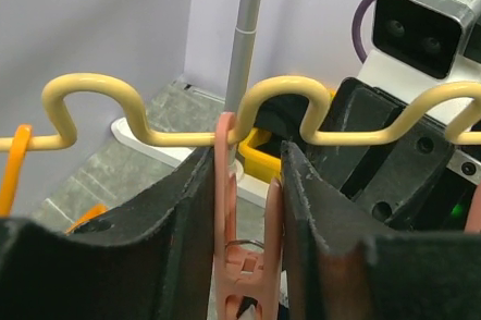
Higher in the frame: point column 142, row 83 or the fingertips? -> point column 142, row 83
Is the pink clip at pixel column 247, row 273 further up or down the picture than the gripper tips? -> down
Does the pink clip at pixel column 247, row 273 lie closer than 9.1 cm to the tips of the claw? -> yes
